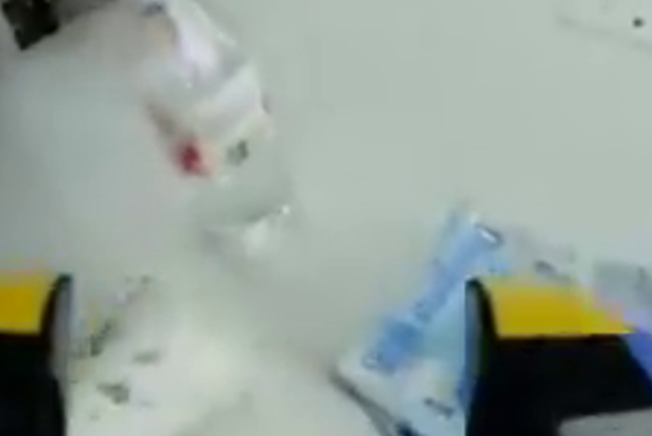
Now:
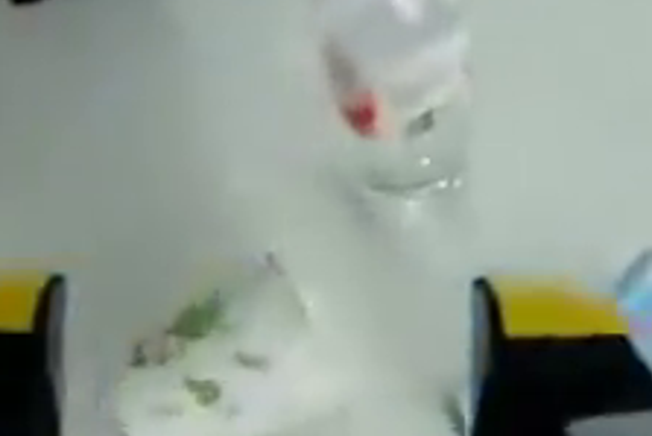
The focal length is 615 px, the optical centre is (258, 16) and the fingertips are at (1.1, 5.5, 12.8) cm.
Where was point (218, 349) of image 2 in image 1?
[118, 353]
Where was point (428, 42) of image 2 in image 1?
[224, 82]
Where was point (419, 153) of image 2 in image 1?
[247, 184]
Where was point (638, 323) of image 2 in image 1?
[467, 263]
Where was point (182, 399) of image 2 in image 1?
[100, 402]
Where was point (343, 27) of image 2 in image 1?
[156, 88]
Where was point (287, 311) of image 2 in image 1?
[165, 308]
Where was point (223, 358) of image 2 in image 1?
[124, 360]
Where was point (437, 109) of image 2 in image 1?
[248, 139]
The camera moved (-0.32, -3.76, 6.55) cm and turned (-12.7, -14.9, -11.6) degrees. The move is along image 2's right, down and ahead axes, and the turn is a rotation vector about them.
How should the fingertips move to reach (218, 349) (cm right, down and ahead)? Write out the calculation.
In image 1: (118, 353)
Lens distortion: large, but it mostly cancels out here
Corrected for the turn = (118, 353) rotated by (12.7, 14.9, 11.6) degrees = (240, 170)
Parallax in y = 170 - 349 = -179 px
Pixels from centre = 170 - 16 = 154 px
Depth = (focal length * move down - pixels from centre * move ahead) / parallax = (615 * (-3.76) - 154 * 6.55) / (-179) = (-2312.4 - 1008.7) / (-179) = -3321.1 / (-179) = 18.6 cm
Right of the camera: about -1.4 cm
Down from the camera: about 11.3 cm
Offset = (right, down, depth) - fingertips = (-1.4, 11.3, 18.6) - (1.1, 5.5, 12.8) = (-2.5, 5.8, 5.8) cm
Would closing now pinch that exact spot? no
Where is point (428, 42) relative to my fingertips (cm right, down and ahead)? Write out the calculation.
In image 1: (224, 82)
Lens distortion: small
Corrected for the turn = (224, 82) rotated by (12.7, 14.9, 11.6) degrees = (386, -47)
Parallax in y = -47 - 42 = -89 px
Pixels from centre = -47 - 16 = -63 px
Depth = (focal length * move down - pixels from centre * move ahead) / parallax = (615 * (-3.76) - (-63) * 6.55) / (-89) = (-2312.4 - (-412.65)) / (-89) = -1899.75 / (-89) = 21.3 cm
Right of the camera = (x - centre x) * depth / focal length = (428 - 258) * 21.3 / 615 = 5.9 cm
Down from the camera = (y - centre y) * depth / focal length = (42 - 16) * 21.3 / 615 = 0.9 cm
Offset = (right, down, depth) - fingertips = (5.9, 0.9, 21.3) - (1.1, 5.5, 12.8) = (4.8, -4.6, 8.5) cm
Would closing now pinch that exact spot? no
